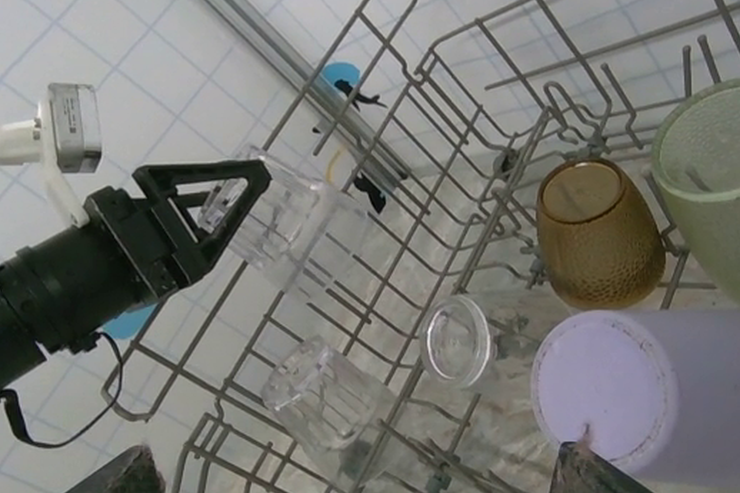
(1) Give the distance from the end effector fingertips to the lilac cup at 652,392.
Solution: 0.141 meters
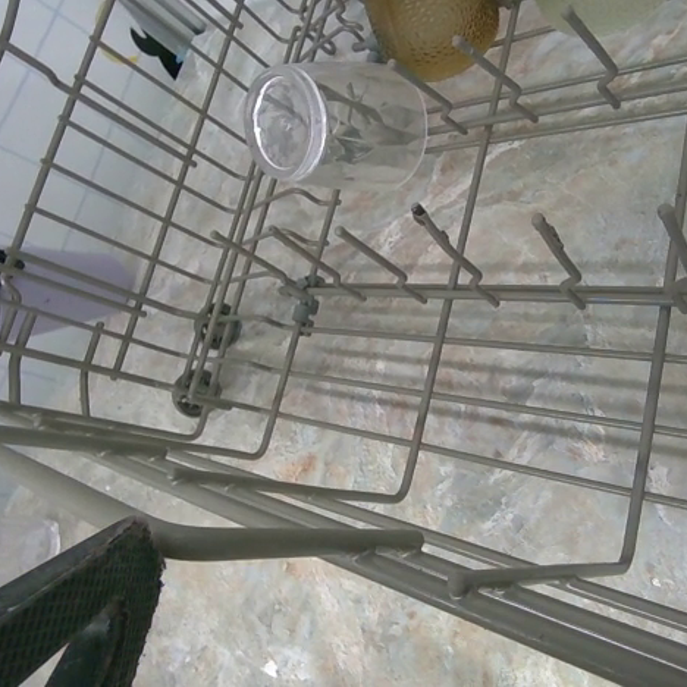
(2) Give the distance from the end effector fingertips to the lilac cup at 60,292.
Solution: 0.350 meters
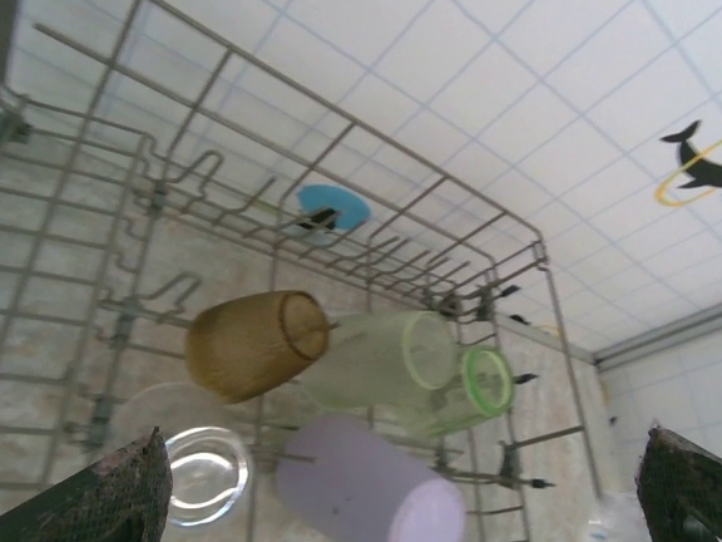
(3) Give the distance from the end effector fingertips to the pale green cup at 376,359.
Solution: 0.257 meters
